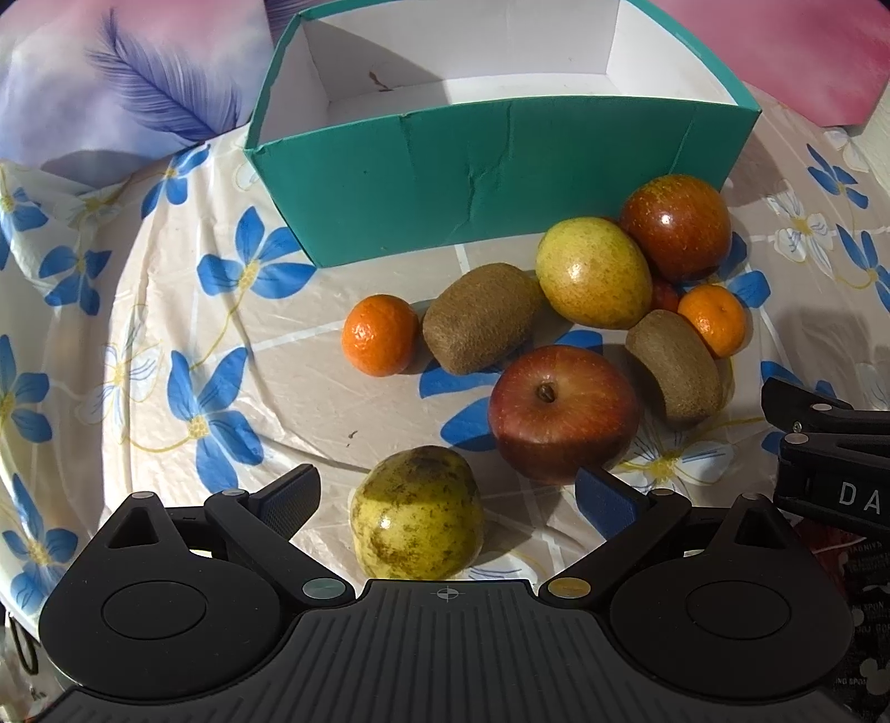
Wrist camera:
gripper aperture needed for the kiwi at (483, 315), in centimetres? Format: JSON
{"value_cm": 4.6}
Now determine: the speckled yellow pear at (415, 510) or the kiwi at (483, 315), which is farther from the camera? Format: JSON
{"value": "kiwi"}
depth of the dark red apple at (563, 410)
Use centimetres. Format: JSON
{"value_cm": 16.6}
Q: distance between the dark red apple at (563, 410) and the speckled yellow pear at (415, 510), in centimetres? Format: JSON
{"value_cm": 7.2}
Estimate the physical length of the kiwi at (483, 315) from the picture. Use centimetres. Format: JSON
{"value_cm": 6.5}
